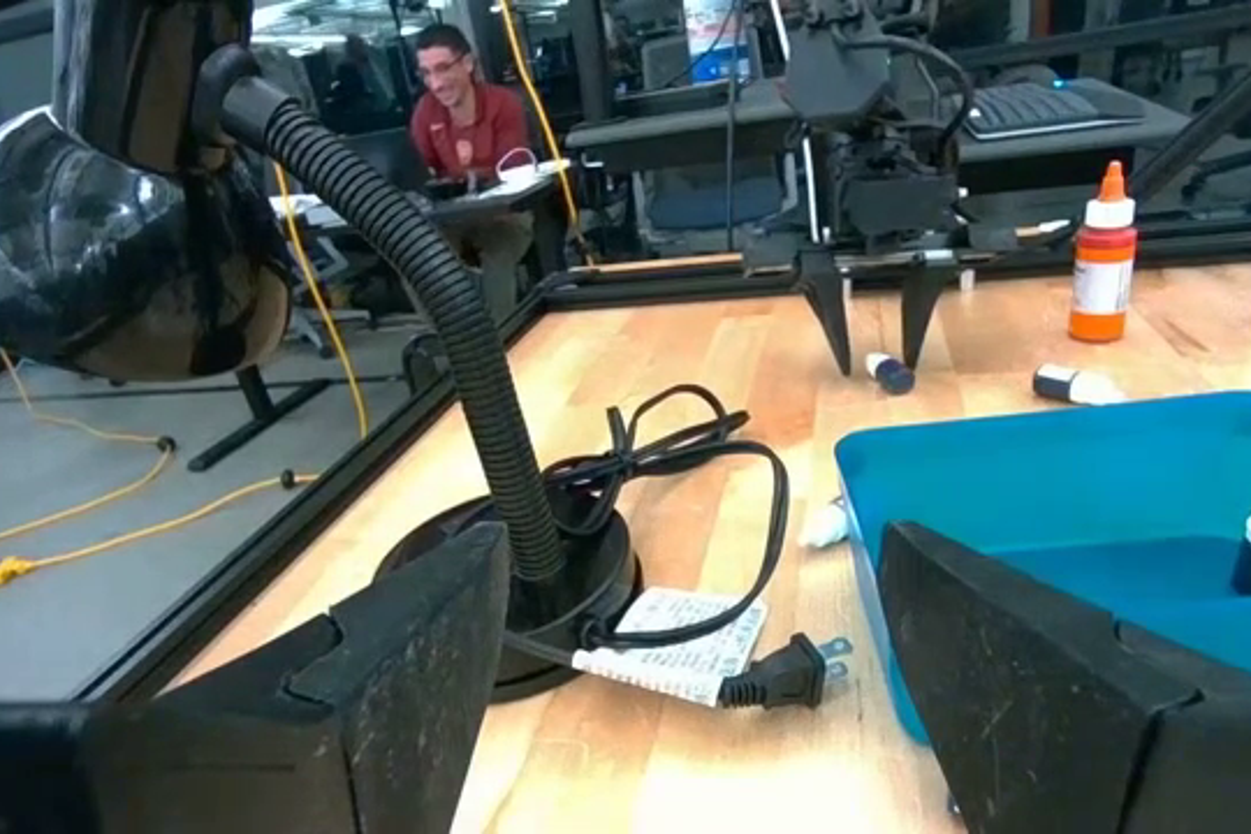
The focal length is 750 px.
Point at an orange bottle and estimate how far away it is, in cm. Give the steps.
Location: (1108, 235)
Opposite edges: (1096, 342), (1115, 162)
Apparent span = sqrt((1115 - 1096)^2 + (342 - 162)^2) = 181 px
Real span: about 12.1 cm
Distance = focal length * real span / apparent span = 750 * 12.1 / 181 = 50.1 cm
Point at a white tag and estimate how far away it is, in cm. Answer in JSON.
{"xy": [682, 670], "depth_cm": 27.9}
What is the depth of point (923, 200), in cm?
44.9
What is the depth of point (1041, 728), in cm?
7.2
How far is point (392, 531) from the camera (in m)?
0.454
